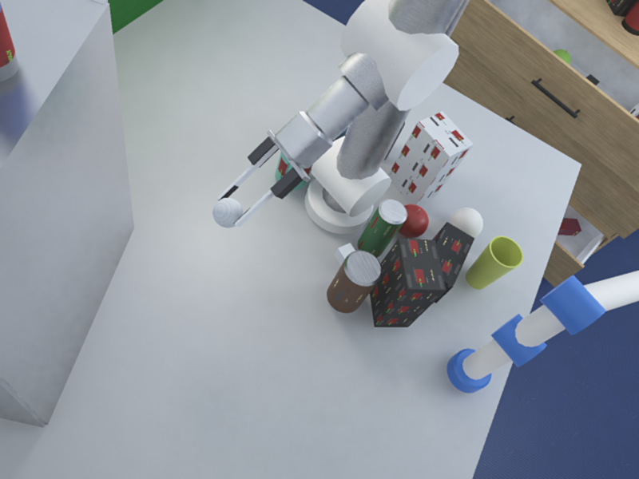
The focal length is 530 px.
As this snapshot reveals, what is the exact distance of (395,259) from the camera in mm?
865

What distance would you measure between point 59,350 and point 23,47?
0.397m

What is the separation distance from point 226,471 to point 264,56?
0.899 metres

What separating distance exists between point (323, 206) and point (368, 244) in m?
0.116

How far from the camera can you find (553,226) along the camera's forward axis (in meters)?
1.180

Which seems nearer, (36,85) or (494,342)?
(36,85)

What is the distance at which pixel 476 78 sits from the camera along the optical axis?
162.2cm

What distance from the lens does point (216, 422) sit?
0.803m

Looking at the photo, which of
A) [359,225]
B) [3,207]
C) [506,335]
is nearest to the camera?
[3,207]

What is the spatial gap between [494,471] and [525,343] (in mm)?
1052

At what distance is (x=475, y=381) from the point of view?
35.52 inches

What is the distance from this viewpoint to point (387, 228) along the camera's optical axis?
0.924 m

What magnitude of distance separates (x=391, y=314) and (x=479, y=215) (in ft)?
1.013

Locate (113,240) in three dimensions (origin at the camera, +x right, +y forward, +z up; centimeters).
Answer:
(-32.1, 82.0, -0.2)

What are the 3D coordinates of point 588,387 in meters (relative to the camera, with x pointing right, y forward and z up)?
(0.944, 1.851, -0.520)

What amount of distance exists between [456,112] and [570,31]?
63.5 cm

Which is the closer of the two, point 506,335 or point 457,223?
point 506,335

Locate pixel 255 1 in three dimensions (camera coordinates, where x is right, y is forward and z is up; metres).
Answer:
(-0.160, 1.331, 0.602)

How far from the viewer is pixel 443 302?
1.009 m

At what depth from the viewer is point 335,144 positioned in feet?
3.107

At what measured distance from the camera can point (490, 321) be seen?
1.013 metres

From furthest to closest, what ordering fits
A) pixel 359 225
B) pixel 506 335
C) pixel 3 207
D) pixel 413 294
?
pixel 359 225
pixel 413 294
pixel 506 335
pixel 3 207
